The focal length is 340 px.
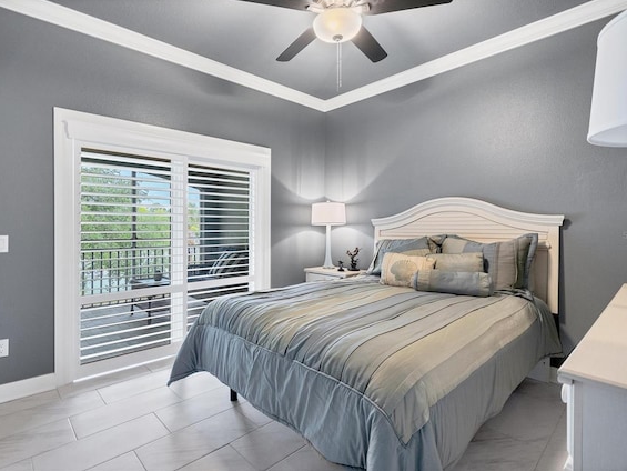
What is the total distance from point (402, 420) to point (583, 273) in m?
2.31

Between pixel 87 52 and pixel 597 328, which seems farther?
pixel 87 52

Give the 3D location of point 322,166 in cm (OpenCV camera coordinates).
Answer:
(12, -93, 462)

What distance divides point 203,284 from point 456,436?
2.69 m

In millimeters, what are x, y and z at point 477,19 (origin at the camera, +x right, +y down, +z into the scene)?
(1338, -1760, 2822)

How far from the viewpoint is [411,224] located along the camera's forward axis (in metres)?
3.64

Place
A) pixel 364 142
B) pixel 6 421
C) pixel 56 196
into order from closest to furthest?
pixel 6 421 → pixel 56 196 → pixel 364 142

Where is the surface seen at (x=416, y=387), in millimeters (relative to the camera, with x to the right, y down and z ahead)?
(386, 569, 1296)

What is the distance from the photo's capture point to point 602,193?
8.54ft

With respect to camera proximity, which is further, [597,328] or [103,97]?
[103,97]

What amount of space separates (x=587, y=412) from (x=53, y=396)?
3143 millimetres

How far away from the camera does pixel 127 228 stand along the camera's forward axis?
292 centimetres

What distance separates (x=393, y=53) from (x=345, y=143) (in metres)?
1.27

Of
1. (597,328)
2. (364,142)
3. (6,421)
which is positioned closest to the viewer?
(597,328)

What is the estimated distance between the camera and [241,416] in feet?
7.31

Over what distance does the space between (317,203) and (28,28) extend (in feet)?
9.78

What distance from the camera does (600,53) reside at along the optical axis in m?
0.92

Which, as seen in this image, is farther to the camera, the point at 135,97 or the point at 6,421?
the point at 135,97

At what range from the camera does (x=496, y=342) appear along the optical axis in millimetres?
1844

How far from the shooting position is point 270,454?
6.07 ft

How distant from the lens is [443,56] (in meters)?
3.35

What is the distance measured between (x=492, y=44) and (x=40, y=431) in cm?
446

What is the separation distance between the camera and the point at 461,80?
333cm
